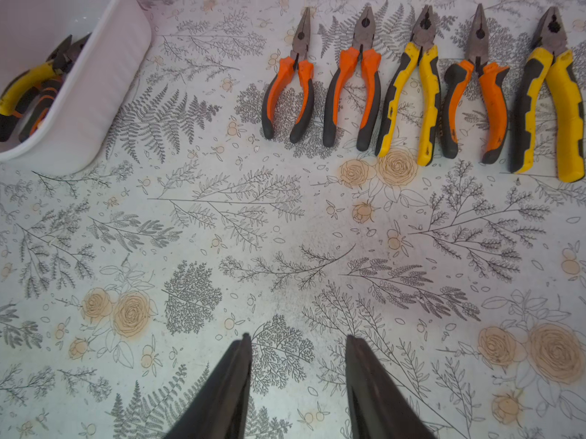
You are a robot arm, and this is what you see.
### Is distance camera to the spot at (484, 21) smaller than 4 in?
no

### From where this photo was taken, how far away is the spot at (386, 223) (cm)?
23.0 cm

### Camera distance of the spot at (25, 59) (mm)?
309 mm

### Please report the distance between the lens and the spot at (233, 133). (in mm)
277 mm

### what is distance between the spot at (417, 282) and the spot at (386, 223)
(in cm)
5.4 cm

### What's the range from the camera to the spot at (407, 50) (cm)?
25.5 cm

